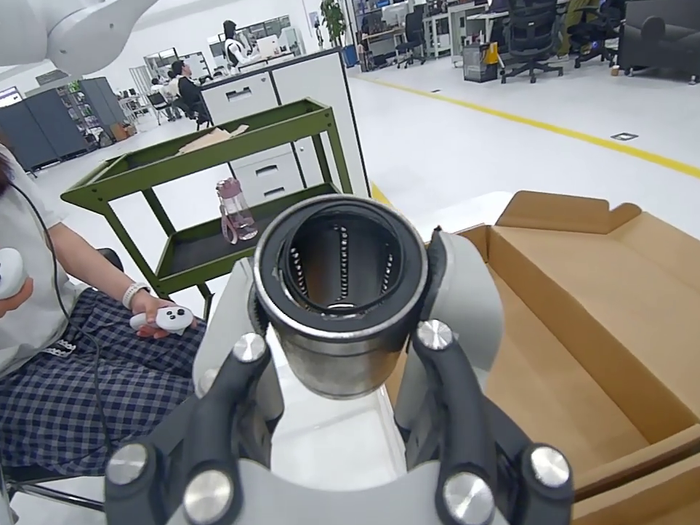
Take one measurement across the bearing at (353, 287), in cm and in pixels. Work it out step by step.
Actual span: about 5.1 cm
Endpoints: (273, 327), (427, 252)
Span in pixels = sqrt((427 - 273)^2 + (327 - 252)^2) = 171 px
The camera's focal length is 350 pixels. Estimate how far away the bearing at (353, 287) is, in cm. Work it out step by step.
Distance from the camera = focal length * actual span / span in pixels = 350 * 5.1 / 171 = 10.4 cm
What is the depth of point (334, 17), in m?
5.617
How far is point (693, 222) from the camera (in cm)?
133.8
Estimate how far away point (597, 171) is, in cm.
185.3
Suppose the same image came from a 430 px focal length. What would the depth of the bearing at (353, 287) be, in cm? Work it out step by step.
Distance from the camera = focal length * actual span / span in pixels = 430 * 5.1 / 171 = 12.8 cm
